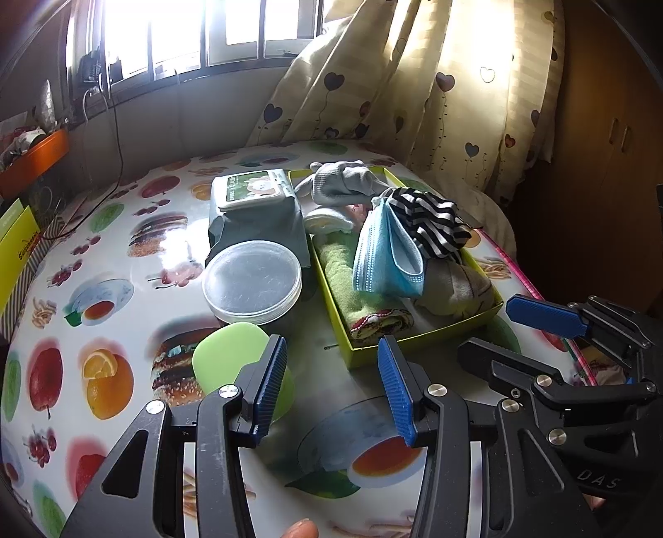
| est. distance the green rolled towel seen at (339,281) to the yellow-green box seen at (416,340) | 7.3 centimeters |
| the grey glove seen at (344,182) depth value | 23.4 centimeters |
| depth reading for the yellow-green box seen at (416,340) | 17.3 centimeters |
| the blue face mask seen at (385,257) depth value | 18.2 centimeters |
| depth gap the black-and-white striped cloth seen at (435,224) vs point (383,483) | 6.5 centimeters |
